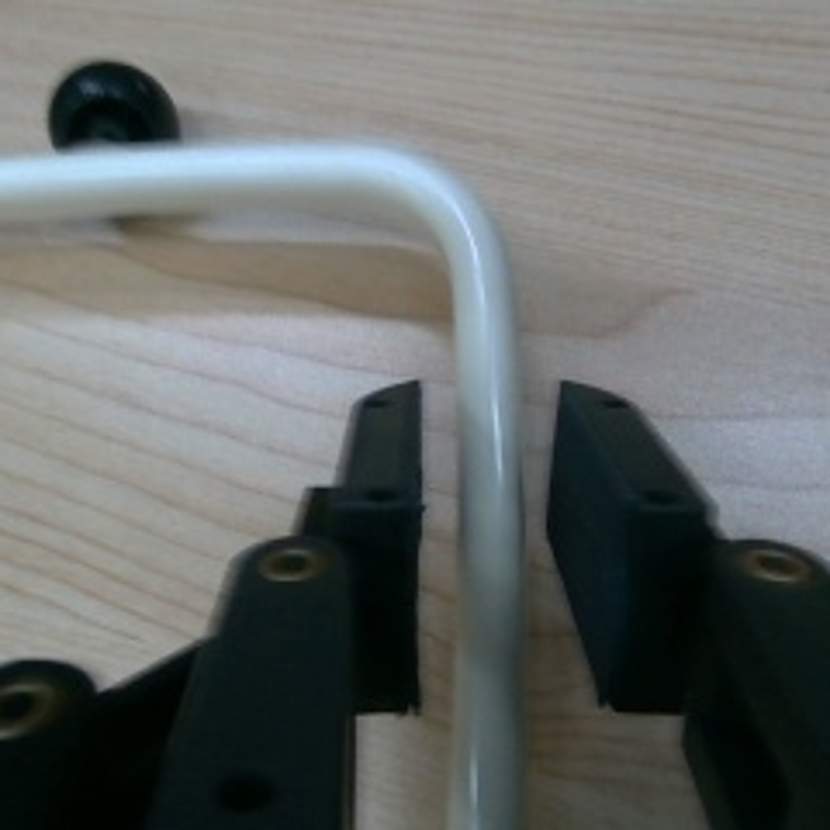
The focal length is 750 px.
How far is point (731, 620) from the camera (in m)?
0.066
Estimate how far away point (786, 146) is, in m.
0.147
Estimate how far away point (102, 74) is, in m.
0.132
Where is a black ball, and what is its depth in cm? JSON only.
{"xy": [112, 105], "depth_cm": 13.3}
